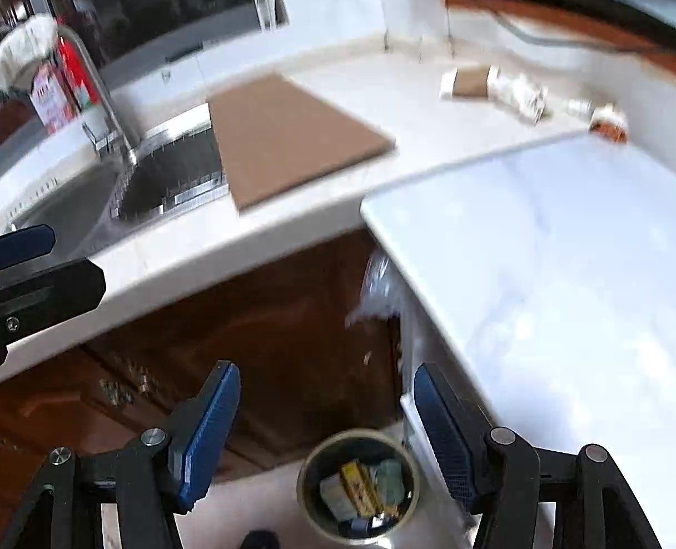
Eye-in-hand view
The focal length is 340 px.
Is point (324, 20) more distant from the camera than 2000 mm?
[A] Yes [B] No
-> B
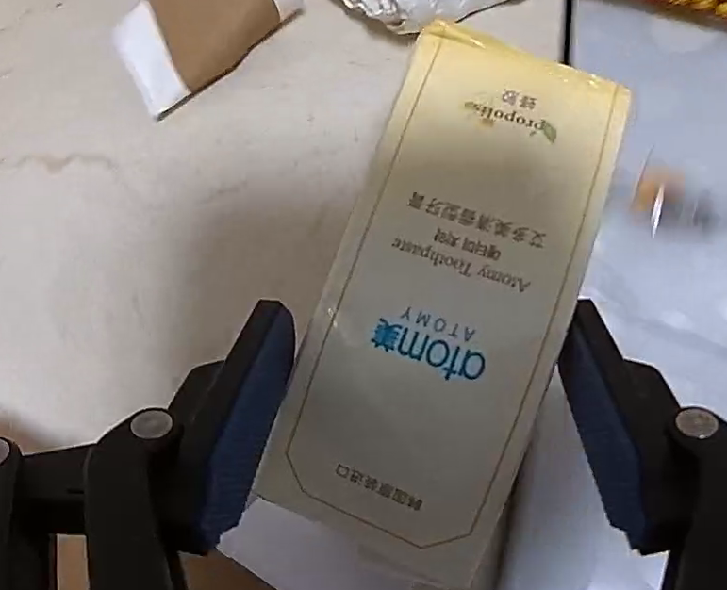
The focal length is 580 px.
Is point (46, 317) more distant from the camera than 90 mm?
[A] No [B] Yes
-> B
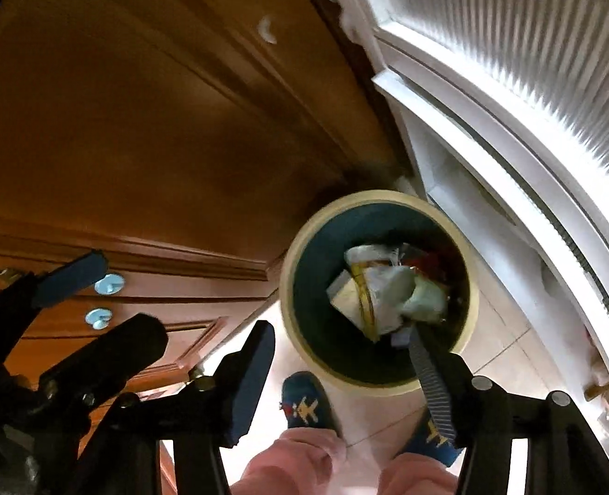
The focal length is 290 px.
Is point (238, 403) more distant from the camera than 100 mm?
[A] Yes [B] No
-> B
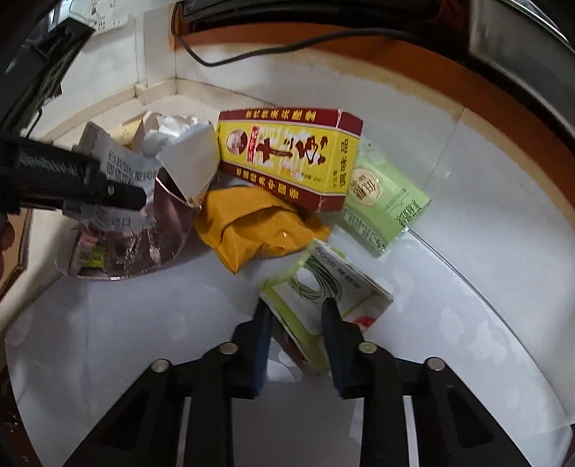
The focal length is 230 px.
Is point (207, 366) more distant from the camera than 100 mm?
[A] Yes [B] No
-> B
